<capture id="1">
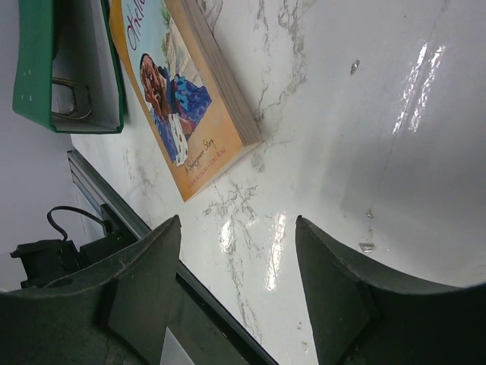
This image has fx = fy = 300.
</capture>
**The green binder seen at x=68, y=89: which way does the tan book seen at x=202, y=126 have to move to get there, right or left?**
left

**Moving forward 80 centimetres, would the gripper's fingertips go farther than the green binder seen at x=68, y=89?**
yes

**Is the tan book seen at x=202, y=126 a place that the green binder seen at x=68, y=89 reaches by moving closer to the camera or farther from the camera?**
closer

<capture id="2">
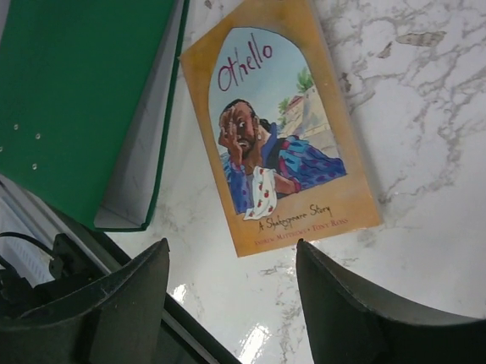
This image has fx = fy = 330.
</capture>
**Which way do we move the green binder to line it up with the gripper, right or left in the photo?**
right

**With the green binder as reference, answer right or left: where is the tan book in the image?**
right

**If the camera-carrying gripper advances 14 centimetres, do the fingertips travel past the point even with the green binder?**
no

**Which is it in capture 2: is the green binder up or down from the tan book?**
up

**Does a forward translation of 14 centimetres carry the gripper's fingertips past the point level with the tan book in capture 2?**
yes

